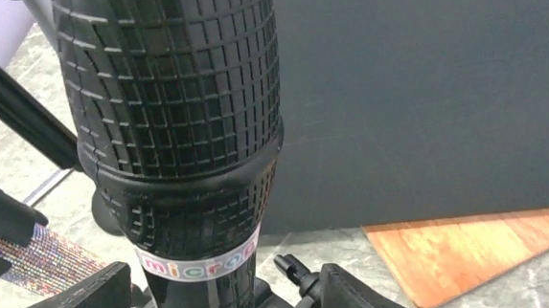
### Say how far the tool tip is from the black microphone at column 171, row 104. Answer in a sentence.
The straight-line distance between the gripper tips and the black microphone at column 171, row 104 is 8.8 centimeters.

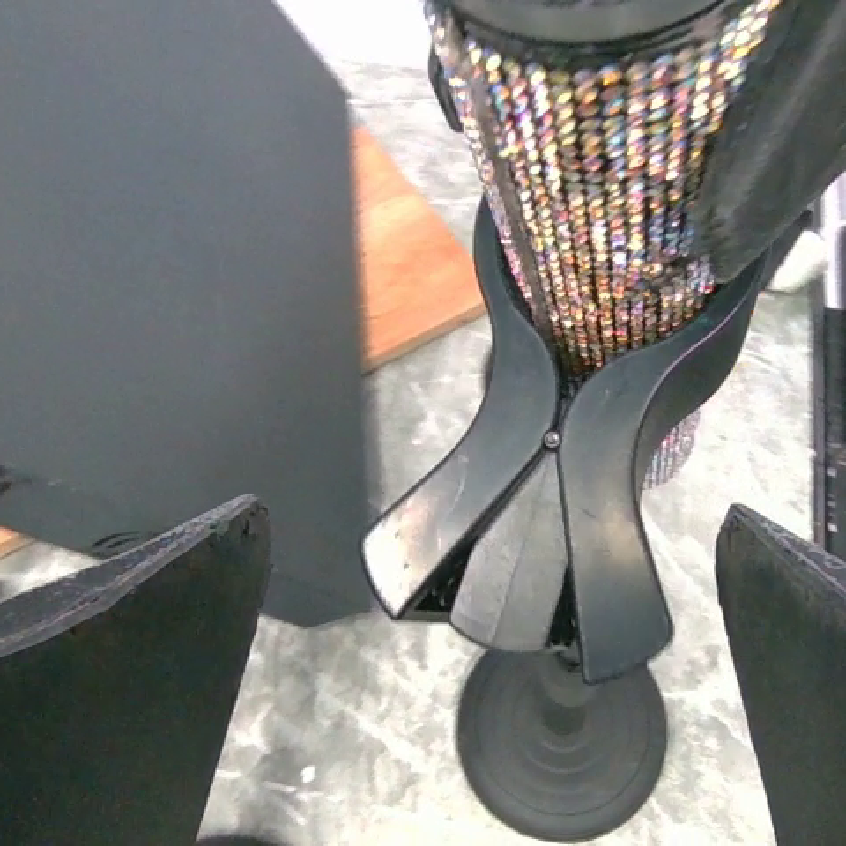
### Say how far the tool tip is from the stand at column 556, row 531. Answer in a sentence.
The straight-line distance between the gripper tips and the stand at column 556, row 531 is 3.6 centimeters.

